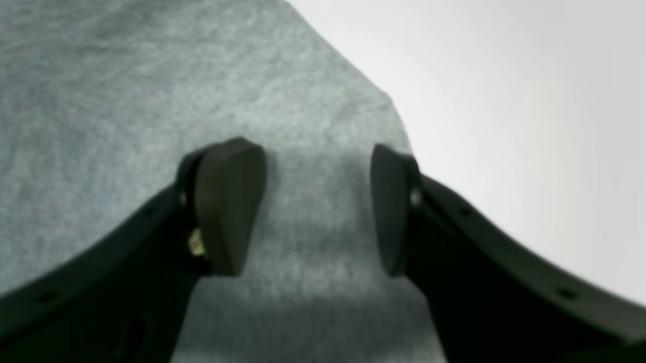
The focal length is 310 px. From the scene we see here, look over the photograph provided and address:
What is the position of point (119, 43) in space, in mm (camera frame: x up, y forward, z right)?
(64, 142, -95)

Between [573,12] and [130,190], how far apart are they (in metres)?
0.253

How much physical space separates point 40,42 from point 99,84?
3.5 cm

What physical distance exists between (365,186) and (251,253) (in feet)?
0.198

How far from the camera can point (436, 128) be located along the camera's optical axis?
15.9 centimetres

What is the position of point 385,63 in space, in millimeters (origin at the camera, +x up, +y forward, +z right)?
(60, 161, 32)

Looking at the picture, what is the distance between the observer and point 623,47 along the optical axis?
184 millimetres

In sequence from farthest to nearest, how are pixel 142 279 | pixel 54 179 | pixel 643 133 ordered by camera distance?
pixel 643 133 > pixel 54 179 > pixel 142 279

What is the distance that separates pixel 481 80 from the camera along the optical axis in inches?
6.58

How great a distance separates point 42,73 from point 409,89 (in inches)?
6.84

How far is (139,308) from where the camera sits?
65mm

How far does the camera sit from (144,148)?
137 mm

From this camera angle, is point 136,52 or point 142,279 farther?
point 136,52

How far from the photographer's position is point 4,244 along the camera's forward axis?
0.125 metres

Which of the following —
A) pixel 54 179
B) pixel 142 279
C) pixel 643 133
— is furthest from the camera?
pixel 643 133

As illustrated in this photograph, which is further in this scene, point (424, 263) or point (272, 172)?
point (272, 172)

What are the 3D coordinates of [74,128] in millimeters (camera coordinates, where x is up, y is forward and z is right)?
(24, 135, -111)

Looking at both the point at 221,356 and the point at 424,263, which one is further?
the point at 221,356

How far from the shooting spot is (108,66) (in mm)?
141

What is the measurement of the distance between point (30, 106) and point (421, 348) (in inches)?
8.12

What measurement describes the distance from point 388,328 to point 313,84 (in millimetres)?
118

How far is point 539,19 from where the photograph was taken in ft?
0.587

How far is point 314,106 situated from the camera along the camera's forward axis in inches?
5.91
